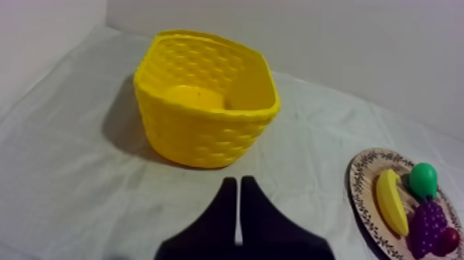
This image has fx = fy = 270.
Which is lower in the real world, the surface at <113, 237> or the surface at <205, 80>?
The surface at <113, 237>
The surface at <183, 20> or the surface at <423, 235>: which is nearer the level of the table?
The surface at <423, 235>
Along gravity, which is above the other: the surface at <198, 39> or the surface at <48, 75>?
The surface at <198, 39>
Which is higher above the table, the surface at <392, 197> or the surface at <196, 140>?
The surface at <196, 140>
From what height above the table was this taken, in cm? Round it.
28 cm
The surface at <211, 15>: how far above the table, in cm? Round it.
10 cm
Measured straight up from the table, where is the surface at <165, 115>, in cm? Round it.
9 cm
